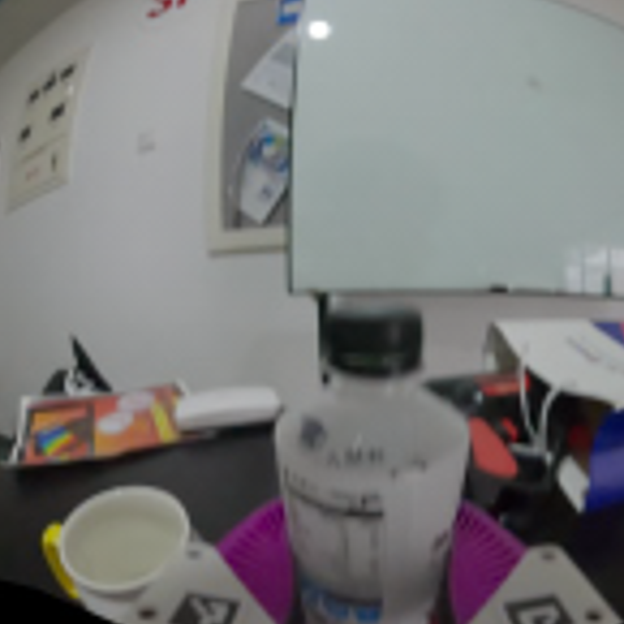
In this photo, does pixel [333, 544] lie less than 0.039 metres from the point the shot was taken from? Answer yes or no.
No.

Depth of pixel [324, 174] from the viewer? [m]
0.733 metres.

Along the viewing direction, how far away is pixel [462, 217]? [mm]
692 millimetres.

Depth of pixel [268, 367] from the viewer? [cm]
126.4 centimetres.

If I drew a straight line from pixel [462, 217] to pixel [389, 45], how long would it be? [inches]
17.8 inches.

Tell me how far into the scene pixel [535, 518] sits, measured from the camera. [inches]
9.3 inches.

